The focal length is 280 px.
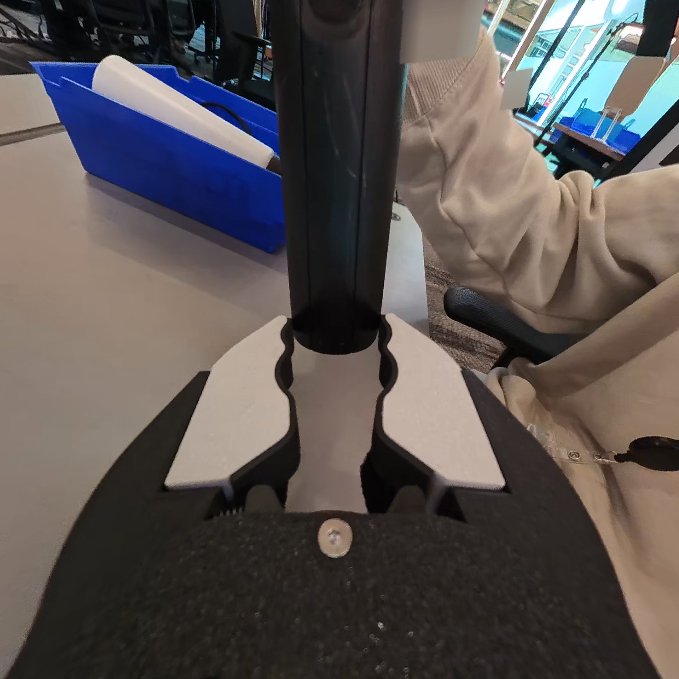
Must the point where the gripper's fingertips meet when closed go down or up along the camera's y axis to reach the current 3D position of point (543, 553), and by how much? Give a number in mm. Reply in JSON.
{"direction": "down", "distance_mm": 48}

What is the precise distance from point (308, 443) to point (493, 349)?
61.13 inches

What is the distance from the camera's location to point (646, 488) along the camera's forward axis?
0.761 ft

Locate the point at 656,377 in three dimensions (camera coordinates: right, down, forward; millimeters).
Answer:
(280, 34, 252)

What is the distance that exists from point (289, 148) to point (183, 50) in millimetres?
5380

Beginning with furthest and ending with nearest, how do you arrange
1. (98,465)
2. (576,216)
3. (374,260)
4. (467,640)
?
1. (576,216)
2. (98,465)
3. (374,260)
4. (467,640)

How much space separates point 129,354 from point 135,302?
0.198ft

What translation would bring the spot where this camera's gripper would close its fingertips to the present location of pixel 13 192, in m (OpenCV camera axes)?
(-0.350, -0.149, 0.164)

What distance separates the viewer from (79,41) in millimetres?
2262

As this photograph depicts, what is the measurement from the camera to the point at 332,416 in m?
0.249

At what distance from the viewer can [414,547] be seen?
1.88 inches

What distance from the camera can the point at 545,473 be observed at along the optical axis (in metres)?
0.063

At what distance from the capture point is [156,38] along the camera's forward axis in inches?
99.63

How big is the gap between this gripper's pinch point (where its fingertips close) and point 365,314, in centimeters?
2.5

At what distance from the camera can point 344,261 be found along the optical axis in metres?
0.107

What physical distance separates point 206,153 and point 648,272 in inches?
18.28

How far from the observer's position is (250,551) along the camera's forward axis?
47 millimetres

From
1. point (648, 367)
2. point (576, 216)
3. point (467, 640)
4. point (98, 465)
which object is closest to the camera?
point (467, 640)

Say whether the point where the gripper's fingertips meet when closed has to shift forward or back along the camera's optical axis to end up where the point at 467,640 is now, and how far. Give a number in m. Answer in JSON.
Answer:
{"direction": "back", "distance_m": 0.104}

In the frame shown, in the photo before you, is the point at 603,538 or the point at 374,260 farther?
the point at 603,538

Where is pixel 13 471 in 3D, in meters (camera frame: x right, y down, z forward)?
(-0.188, 0.076, 0.165)

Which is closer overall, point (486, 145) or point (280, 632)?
point (280, 632)

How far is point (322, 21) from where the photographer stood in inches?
2.90

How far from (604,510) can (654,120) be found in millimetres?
5738

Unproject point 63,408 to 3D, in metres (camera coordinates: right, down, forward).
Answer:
(-0.187, 0.046, 0.192)

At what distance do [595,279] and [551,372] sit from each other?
0.383 ft

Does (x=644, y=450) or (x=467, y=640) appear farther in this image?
(x=644, y=450)
